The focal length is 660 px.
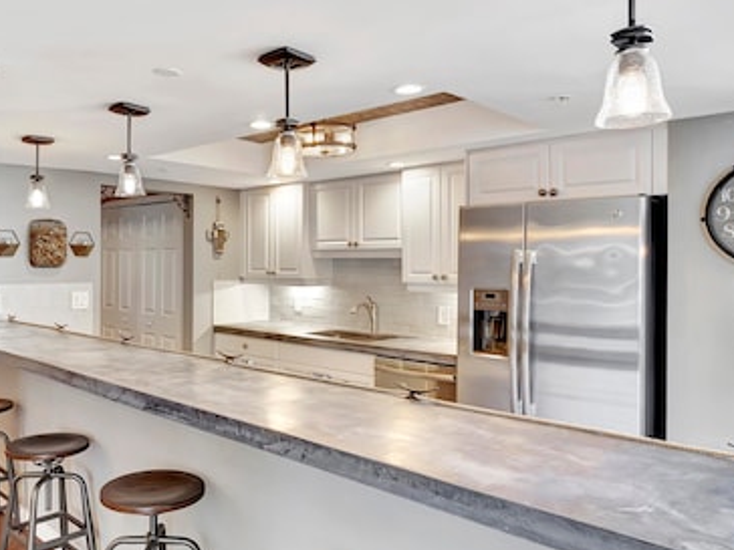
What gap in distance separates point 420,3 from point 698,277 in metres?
2.26

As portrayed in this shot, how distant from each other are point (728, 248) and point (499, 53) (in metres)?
1.70

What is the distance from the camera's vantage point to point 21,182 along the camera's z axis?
4.66 meters

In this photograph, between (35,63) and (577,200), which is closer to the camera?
(35,63)

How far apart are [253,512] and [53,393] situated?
157 cm

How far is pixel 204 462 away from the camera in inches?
85.2

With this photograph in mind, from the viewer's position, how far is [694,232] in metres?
3.41

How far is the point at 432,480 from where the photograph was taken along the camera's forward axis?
3.97 feet

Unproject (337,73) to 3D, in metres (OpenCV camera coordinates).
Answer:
(-0.12, -0.76, 2.48)

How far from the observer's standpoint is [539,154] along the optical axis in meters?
3.78

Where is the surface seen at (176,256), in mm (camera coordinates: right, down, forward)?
(-1763, -168, 5869)

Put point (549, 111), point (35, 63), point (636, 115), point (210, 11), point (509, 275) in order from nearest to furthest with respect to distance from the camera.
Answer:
1. point (636, 115)
2. point (210, 11)
3. point (35, 63)
4. point (549, 111)
5. point (509, 275)

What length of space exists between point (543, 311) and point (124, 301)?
4.47 m

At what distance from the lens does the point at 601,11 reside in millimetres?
1937

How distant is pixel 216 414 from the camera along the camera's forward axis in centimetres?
165

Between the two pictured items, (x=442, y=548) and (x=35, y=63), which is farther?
(x=35, y=63)

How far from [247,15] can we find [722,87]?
6.48ft

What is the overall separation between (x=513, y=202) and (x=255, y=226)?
262cm

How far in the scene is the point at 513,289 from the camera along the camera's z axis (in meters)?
3.73

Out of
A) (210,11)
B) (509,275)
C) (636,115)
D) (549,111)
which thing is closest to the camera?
(636,115)

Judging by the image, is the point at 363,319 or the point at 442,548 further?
the point at 363,319

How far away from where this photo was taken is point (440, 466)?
4.21 ft

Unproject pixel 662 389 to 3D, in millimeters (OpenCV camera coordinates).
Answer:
(1451, 572, 3517)
